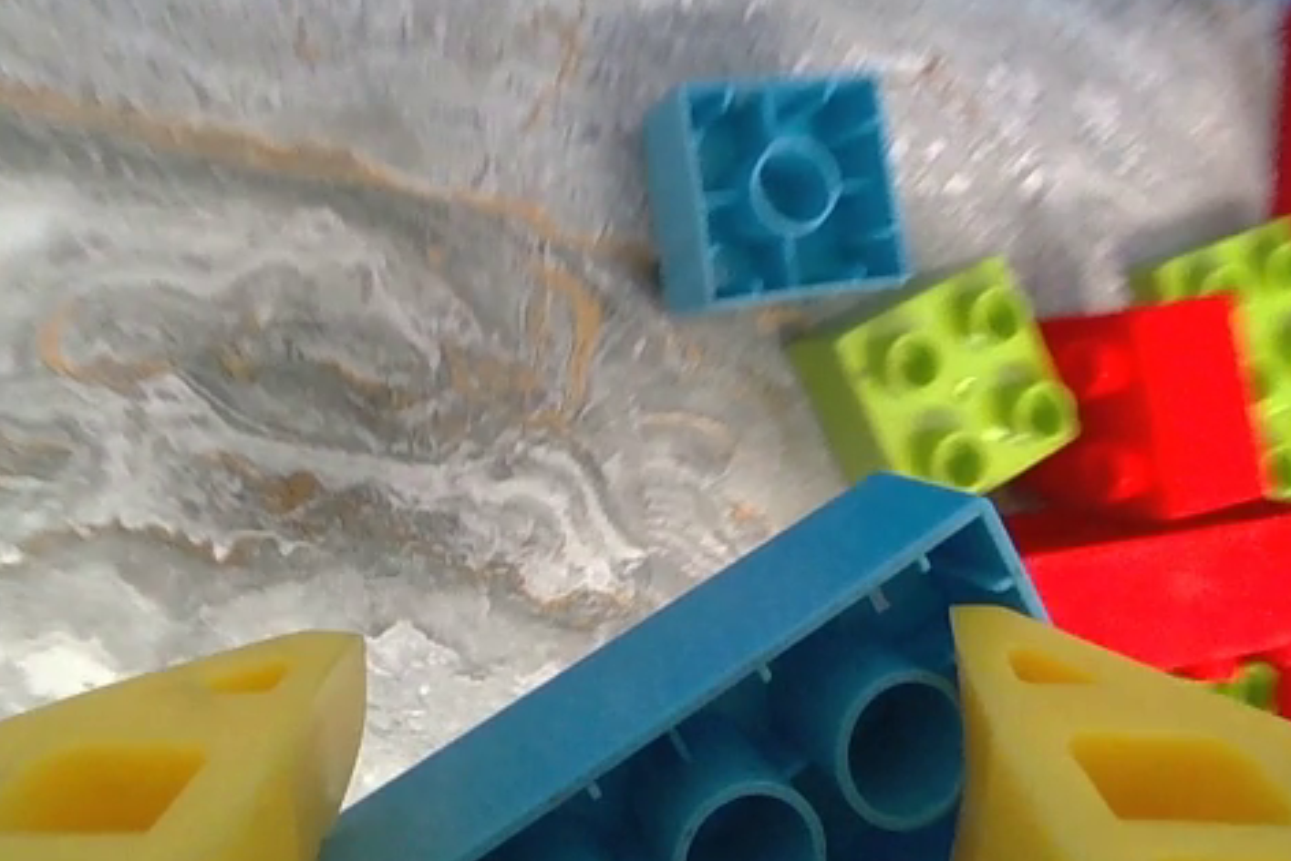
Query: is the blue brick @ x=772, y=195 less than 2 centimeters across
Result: no
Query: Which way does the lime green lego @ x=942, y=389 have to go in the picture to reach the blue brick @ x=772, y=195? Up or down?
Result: up
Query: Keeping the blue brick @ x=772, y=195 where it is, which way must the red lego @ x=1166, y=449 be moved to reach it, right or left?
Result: left
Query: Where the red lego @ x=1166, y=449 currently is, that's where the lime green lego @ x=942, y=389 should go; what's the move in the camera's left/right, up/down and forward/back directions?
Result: 3.2 centimeters right, then 0.9 centimeters down, then 0.4 centimeters back
